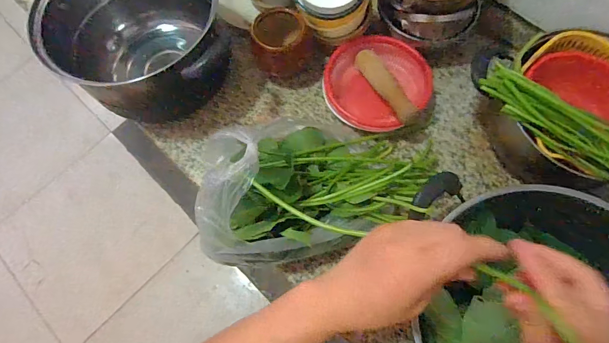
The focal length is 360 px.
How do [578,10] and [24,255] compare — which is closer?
[578,10]

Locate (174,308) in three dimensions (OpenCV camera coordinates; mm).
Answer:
(-488, 514, 1348)

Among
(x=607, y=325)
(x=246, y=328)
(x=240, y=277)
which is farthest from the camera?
(x=240, y=277)

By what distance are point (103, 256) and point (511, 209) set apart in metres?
1.56

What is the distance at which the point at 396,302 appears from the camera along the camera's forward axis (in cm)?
25.5

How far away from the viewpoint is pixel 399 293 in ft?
0.83

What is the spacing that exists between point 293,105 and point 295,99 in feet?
0.05

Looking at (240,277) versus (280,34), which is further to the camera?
(240,277)

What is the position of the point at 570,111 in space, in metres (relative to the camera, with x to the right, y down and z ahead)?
(0.339, -0.076, 0.457)

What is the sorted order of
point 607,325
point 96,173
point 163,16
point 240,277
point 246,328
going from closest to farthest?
point 607,325, point 246,328, point 163,16, point 240,277, point 96,173

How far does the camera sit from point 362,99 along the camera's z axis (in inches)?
24.69

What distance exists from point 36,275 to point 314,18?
58.59 inches

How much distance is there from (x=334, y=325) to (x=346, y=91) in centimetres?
45.1

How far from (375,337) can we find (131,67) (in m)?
0.65

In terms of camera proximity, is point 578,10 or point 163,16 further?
point 163,16

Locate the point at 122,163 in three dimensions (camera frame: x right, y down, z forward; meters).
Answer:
(-0.807, -0.036, 1.591)

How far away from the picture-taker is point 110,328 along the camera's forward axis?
4.472 ft

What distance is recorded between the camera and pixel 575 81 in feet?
1.96

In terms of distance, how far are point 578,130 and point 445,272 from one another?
356 millimetres

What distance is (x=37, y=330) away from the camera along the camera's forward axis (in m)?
1.36

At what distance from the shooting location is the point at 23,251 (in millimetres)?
1376

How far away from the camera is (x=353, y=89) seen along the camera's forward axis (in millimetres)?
635

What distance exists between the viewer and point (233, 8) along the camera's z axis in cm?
73.7
